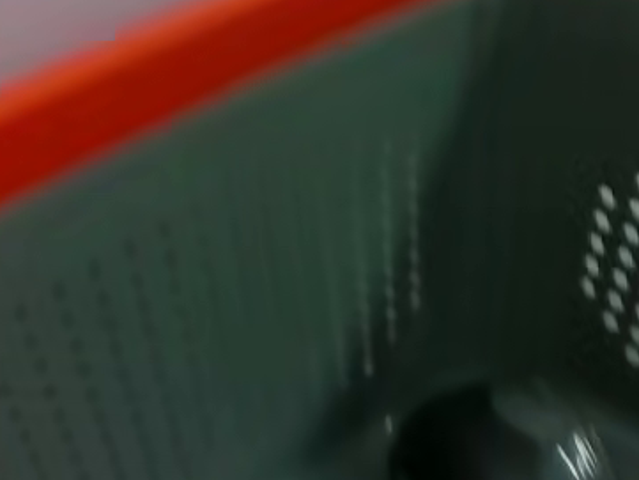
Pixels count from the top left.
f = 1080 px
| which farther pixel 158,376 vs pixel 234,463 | Pixel 234,463. |
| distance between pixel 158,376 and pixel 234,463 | 6 cm. |
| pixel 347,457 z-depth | 37 cm. |
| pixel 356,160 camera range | 29 cm. |
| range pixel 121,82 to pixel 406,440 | 15 cm. |
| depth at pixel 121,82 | 23 cm. |
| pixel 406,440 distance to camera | 33 cm. |
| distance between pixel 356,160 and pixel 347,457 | 13 cm. |
